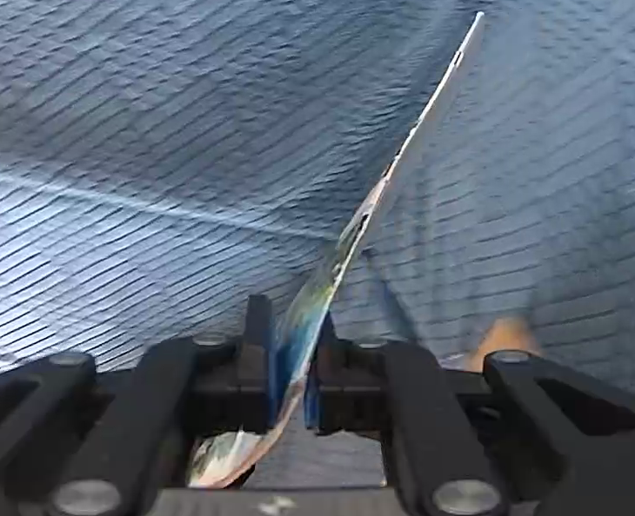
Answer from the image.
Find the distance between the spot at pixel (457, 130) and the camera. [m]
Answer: 0.394
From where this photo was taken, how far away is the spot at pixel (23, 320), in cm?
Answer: 54.7
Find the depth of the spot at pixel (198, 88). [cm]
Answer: 39.5
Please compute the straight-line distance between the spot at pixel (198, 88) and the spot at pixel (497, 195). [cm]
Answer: 19.6
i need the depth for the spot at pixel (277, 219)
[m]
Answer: 0.469
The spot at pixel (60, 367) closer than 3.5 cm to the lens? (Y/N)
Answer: N
